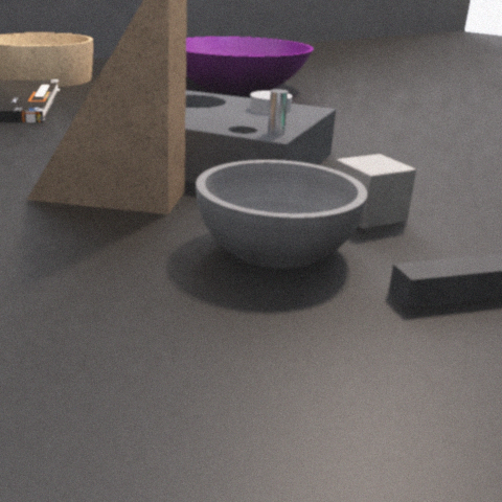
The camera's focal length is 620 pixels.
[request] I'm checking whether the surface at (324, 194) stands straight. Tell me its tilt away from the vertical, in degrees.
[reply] roughly 16 deg
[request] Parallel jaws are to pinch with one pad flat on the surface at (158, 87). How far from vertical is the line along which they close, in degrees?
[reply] roughly 90 deg
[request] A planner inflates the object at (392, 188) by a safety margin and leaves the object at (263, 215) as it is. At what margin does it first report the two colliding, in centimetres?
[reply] roughly 1.9 cm
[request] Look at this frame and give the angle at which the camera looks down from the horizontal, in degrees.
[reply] roughly 25 deg
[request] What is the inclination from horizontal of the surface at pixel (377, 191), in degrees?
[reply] roughly 90 deg
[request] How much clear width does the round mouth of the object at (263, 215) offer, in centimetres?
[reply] roughly 8.7 cm
